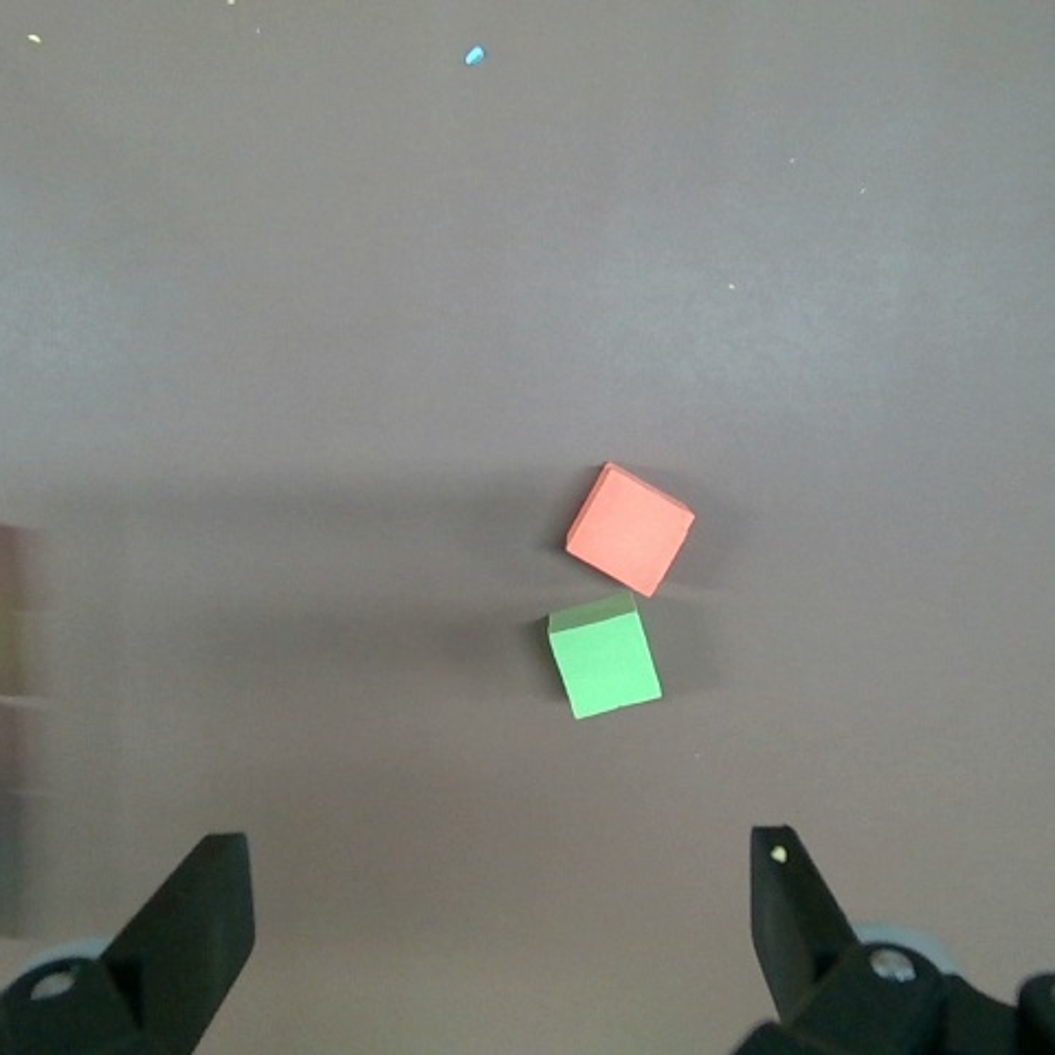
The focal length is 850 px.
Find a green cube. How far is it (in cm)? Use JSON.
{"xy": [601, 647], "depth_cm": 54.2}
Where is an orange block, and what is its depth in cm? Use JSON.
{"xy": [629, 528], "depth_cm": 52.9}
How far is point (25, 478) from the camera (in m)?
0.599
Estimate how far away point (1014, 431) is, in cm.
56.5
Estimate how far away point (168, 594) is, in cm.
60.9
